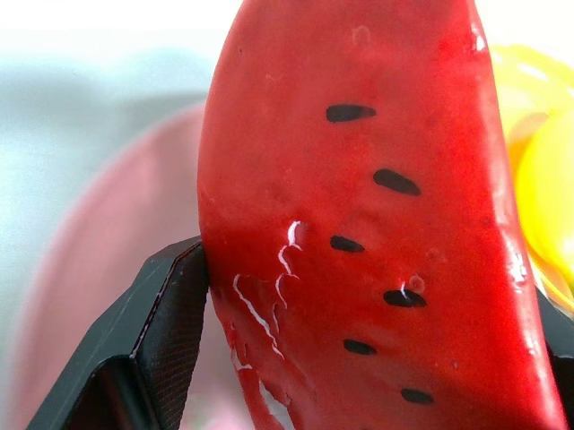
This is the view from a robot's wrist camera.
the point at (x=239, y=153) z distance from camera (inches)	2.9
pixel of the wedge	(x=367, y=225)
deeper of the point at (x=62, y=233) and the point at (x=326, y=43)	point at (x=62, y=233)
